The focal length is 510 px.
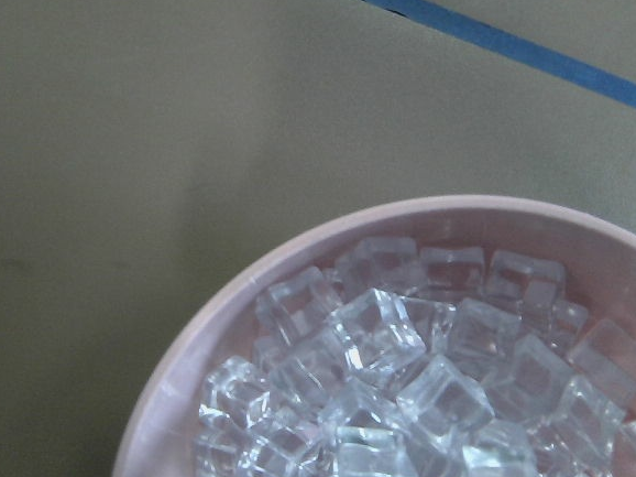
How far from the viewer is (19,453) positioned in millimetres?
238

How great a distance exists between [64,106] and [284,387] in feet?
0.522

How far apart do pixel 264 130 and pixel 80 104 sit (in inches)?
3.29

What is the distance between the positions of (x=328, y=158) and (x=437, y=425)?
0.121m

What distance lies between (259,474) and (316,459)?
2.2cm

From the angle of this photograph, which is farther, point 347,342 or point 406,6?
point 406,6

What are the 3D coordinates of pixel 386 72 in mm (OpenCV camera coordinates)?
(31, -75, 231)

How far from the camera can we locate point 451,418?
18.0 centimetres

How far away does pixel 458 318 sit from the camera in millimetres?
189

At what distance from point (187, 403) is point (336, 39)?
166 millimetres

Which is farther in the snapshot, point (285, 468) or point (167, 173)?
point (167, 173)

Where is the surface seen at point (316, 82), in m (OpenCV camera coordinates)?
(-0.001, -0.071, 0.230)

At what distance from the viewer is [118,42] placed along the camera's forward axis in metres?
0.226

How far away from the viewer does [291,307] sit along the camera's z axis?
0.606 feet

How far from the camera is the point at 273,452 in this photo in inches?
7.16

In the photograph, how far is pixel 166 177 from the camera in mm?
231

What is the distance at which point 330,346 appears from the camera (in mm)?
178

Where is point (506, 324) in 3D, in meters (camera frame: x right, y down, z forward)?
(0.069, 0.031, 0.188)

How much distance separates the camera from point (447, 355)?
7.32 inches

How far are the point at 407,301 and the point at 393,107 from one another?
0.307 ft

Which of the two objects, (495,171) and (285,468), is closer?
(285,468)
